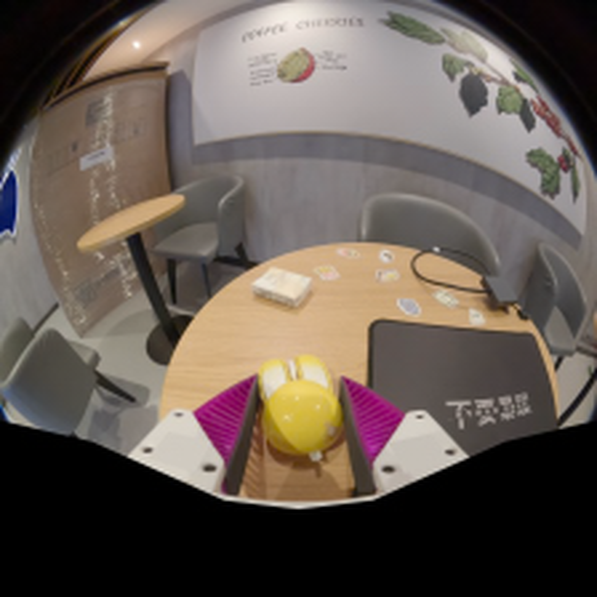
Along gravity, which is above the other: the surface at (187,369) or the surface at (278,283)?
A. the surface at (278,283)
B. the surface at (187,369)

A

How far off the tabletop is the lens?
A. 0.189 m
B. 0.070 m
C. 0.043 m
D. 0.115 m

A

